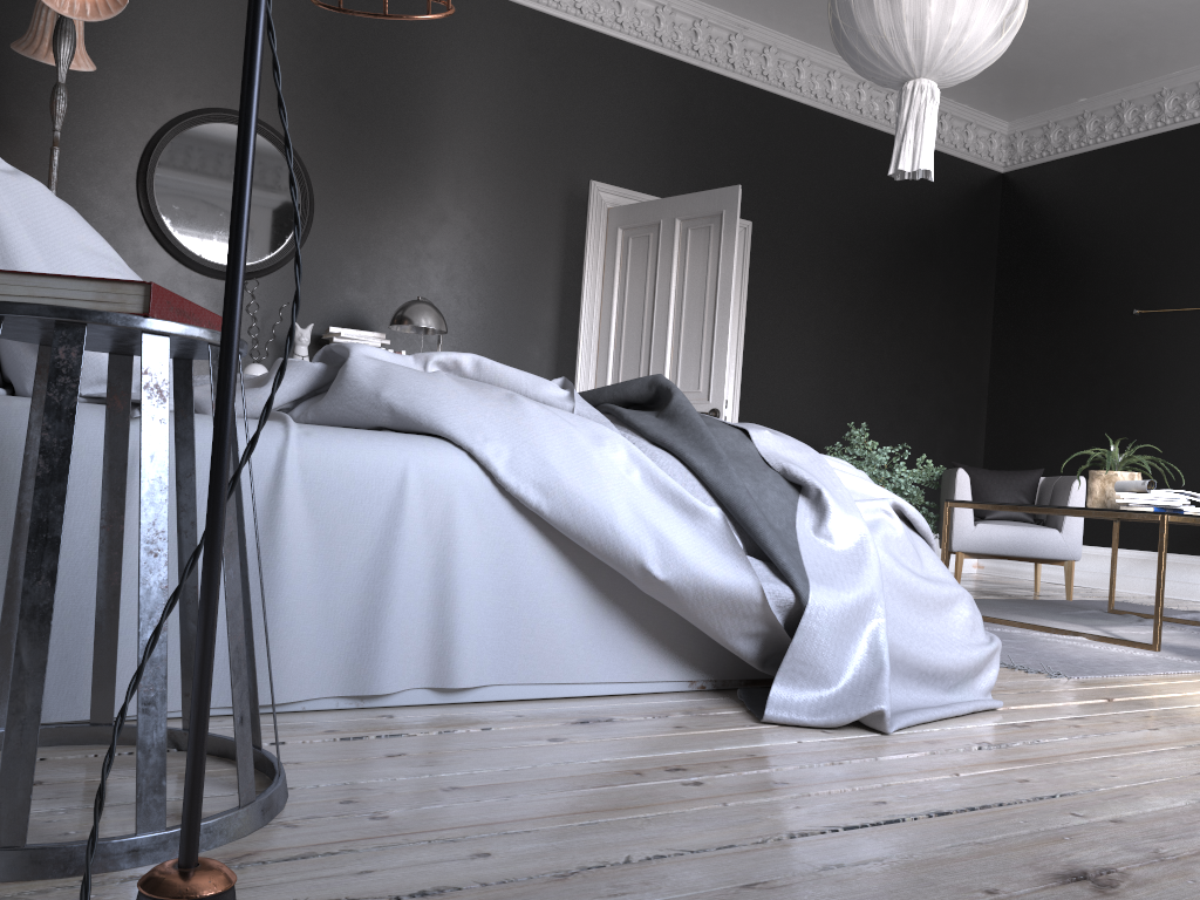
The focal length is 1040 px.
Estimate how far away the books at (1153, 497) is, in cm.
462.3
